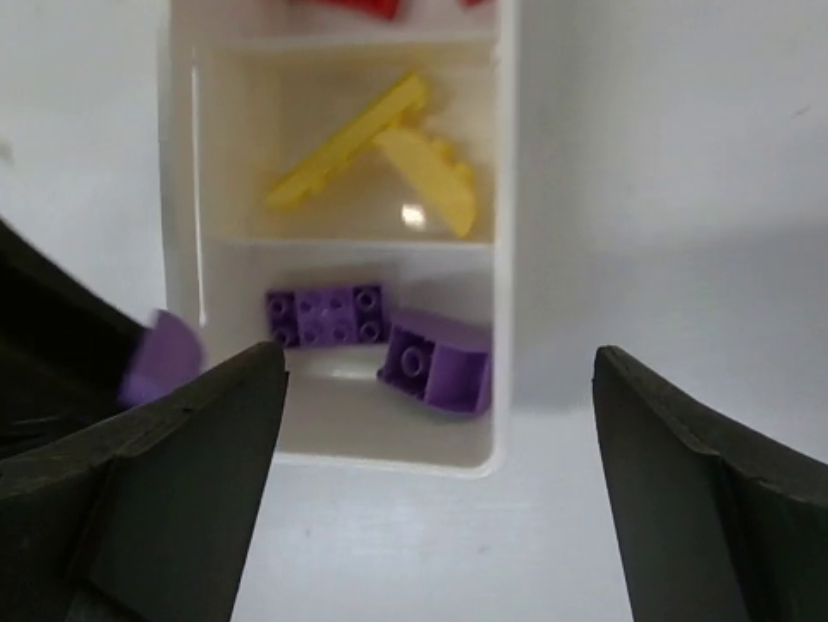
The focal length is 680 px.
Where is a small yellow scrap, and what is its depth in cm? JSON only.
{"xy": [425, 160], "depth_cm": 31.5}
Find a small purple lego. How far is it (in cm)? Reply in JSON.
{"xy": [440, 356], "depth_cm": 30.4}
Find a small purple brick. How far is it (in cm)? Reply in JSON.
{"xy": [165, 361], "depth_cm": 18.8}
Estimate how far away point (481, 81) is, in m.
0.336
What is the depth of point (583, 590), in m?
0.355
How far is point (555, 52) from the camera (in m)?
0.336
